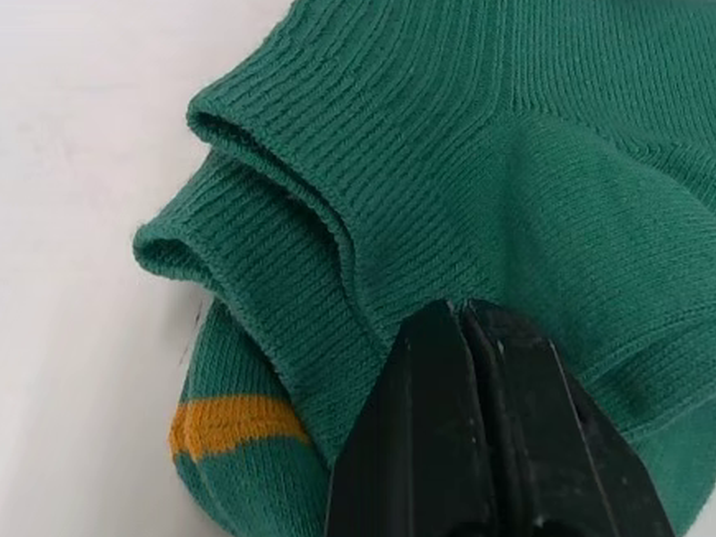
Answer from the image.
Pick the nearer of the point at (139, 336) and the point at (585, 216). The point at (585, 216) is nearer.
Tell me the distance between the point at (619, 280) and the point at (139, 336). About 3.6 in.
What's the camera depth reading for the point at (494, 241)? Around 4.1 in.
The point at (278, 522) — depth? Roughly 3.5 in from the viewpoint.
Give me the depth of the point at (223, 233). Somewhere near 3.3 in.
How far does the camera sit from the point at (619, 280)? 3.4 in, roughly.
